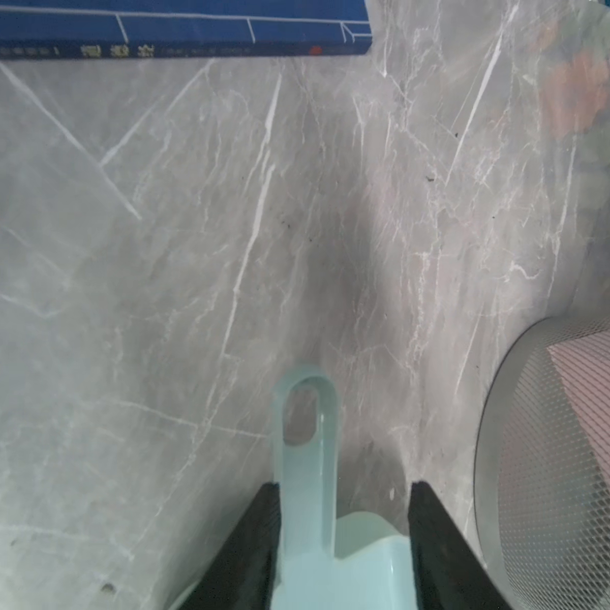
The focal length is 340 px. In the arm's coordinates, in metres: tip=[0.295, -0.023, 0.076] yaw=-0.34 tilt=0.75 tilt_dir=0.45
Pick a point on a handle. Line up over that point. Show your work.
Handle: at (304, 464)
Where the gripper would land: (258, 438)
Error right in the image: about 0.022 m
Error up in the image: about -0.014 m
Image right, in the arm's axes = (cos(yaw), sin(yaw)) = (cos(-0.34), sin(-0.34)) = (0.943, -0.333)
Image up, in the arm's axes = (-sin(yaw), cos(yaw)) = (0.333, 0.943)
Move = error right * image right + error up * image up = 0.022 * (0.943, -0.333) + (-0.014) * (0.333, 0.943) = (0.016, -0.021) m
New position = tip + move = (0.295, -0.023) + (0.016, -0.021) = (0.311, -0.044) m
Distance to move = sqrt(0.016^2 + (-0.021)^2) = 0.026 m
Already lined up (within 0.02 m)? 0.026 >= 0.02, so no
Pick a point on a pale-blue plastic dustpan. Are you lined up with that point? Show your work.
Pale-blue plastic dustpan: at (344, 562)
Where the gripper would land: (258, 438)
Error right in the image: about 0.038 m
Error up in the image: about -0.057 m
Image right, in the arm's axes = (cos(yaw), sin(yaw)) = (cos(-0.34), sin(-0.34)) = (0.943, -0.333)
Image up, in the arm's axes = (-sin(yaw), cos(yaw)) = (0.333, 0.943)
Move = error right * image right + error up * image up = 0.038 * (0.943, -0.333) + (-0.057) * (0.333, 0.943) = (0.017, -0.066) m
New position = tip + move = (0.295, -0.023) + (0.017, -0.066) = (0.312, -0.089) m
Distance to move = sqrt(0.017^2 + (-0.066)^2) = 0.068 m
Lined up (within 0.02 m)? 0.068 >= 0.02, so no
